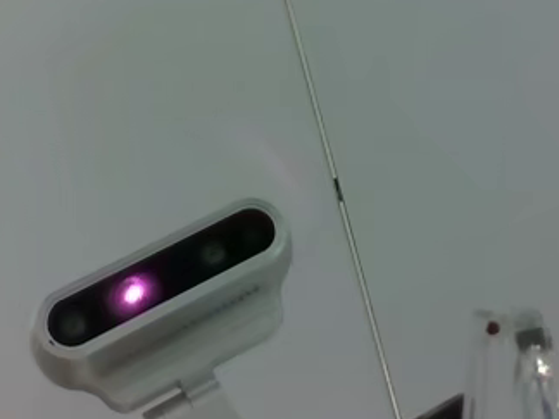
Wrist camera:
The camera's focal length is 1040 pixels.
Prompt: Depth reading at pixel x=233, y=164? Use centimeters. No need to be exact.
Response: 67

Prompt: What is the direct line distance between pixel x=430, y=340 and pixel x=471, y=64? Use centimeters. No need to be exact.
Response: 18

Prompt: the camera and pixel x=430, y=340 less than 45 cm apart?
Response: no

Prompt: Along the viewing direction, how far away is pixel x=471, y=64? Use centimeters. No need to be exact.
Response: 66

Prompt: What's the depth to pixel x=259, y=49? Use centimeters. No need to be exact.
Response: 66

Prompt: Could you check if pixel x=107, y=204 is closer to the camera than 47 cm?
Response: no

Prompt: Range to pixel x=445, y=266? Use centimeters. No need to be exact.
Response: 67

Prompt: Distance of pixel x=409, y=95 from the lens? Use centimeters. No need to be exact.
Response: 66

